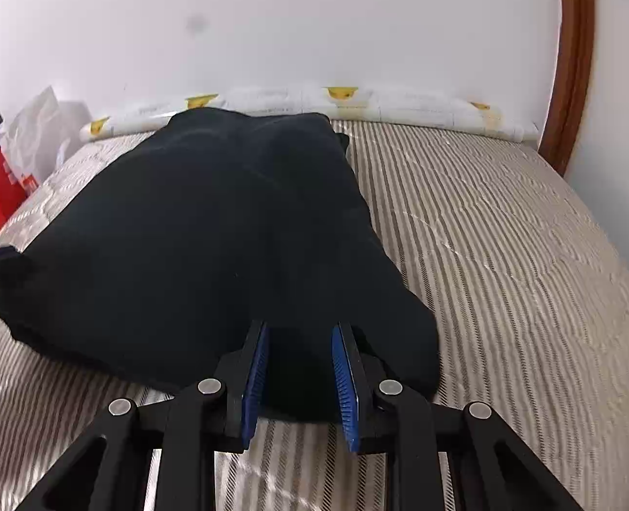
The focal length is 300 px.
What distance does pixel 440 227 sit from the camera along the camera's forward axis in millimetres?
252

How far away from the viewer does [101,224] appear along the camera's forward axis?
0.546ft

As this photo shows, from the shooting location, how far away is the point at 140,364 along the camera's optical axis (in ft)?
0.382

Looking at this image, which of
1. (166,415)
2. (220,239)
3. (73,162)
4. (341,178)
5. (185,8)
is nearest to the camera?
(166,415)

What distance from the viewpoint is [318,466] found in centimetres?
12.6

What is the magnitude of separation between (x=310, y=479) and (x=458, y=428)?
9.7 centimetres

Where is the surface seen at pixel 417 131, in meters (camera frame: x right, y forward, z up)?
(0.153, 0.403, 0.182)

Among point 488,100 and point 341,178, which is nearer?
point 341,178

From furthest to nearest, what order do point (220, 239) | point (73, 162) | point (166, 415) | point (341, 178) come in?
1. point (73, 162)
2. point (341, 178)
3. point (220, 239)
4. point (166, 415)

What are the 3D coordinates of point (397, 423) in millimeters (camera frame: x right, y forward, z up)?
(21, 64, -41)

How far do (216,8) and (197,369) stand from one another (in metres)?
0.522

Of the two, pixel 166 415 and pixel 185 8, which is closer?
pixel 166 415

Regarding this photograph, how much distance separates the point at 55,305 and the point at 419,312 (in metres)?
0.200

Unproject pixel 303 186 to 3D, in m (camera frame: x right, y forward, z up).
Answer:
(-0.007, 0.194, 0.045)

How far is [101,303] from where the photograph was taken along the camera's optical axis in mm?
129

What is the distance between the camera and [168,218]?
0.540 ft

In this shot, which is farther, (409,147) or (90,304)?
(409,147)

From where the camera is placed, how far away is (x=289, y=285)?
0.143 meters

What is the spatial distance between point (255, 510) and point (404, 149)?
0.388 meters

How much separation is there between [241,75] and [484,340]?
501 mm

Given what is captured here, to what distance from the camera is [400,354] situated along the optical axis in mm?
122

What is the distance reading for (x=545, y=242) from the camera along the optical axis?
0.769 feet

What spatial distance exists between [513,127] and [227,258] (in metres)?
0.478
